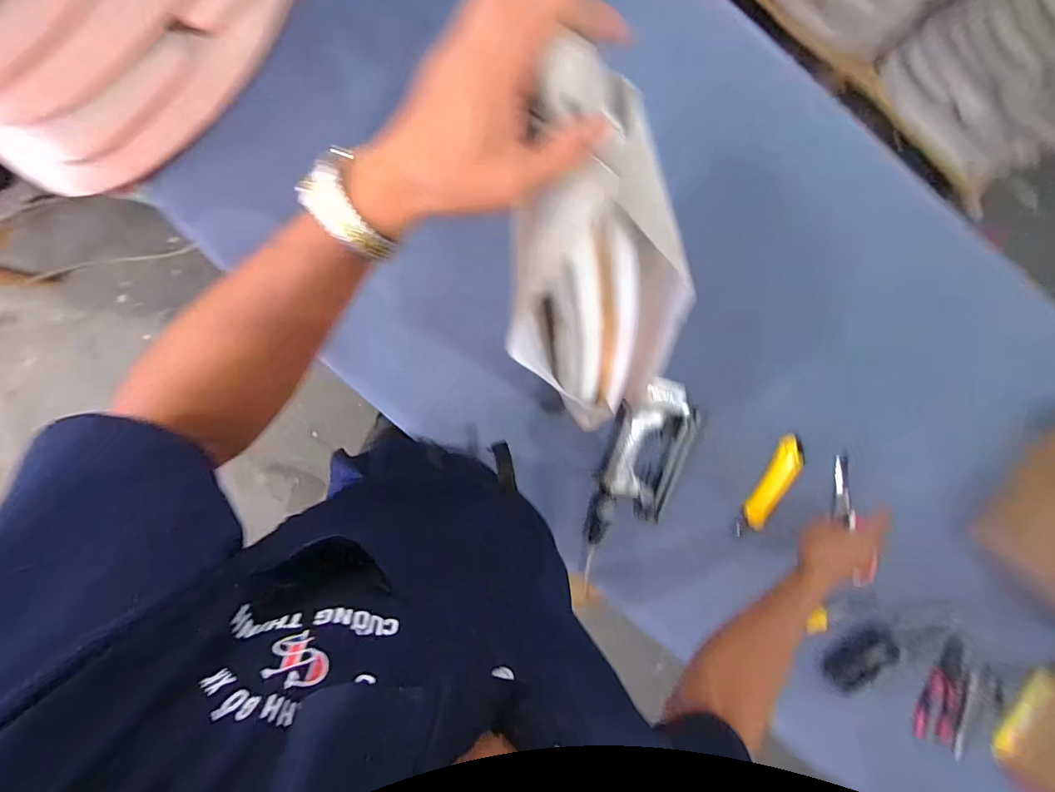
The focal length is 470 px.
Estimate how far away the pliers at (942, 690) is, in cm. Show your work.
Opposite edges: (955, 640), (953, 752)
True size across the view ≈ 16.1 cm
Apparent size = sqrt((955 - 953)^2 + (752 - 640)^2) = 112 px
Depth = focal length * true size / apparent size = 470 * 16.1 / 112 = 67.6 cm
